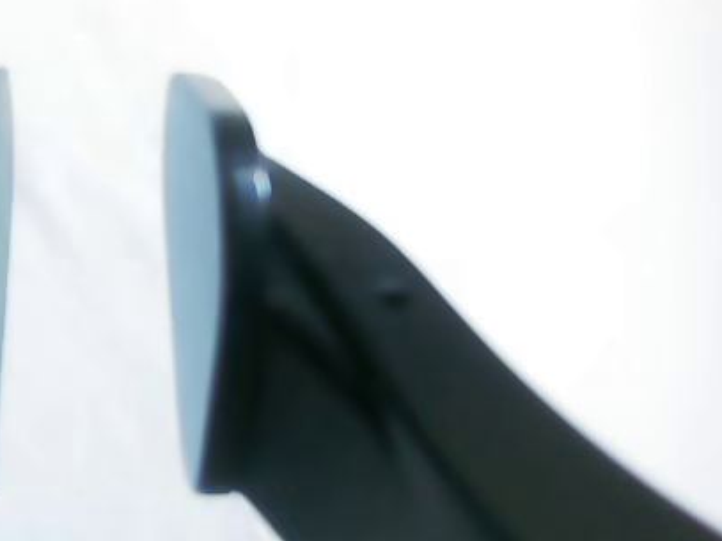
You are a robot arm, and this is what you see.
Pixel (671,359) — depth (millimeters)? Just the number.
Answer:
373
Which is at less depth: pixel (485,100) or pixel (149,463)?
Answer:
pixel (149,463)
Where along the depth axis is pixel (105,417), counting from the camera (millimeters)? Just the number.
Answer:
233
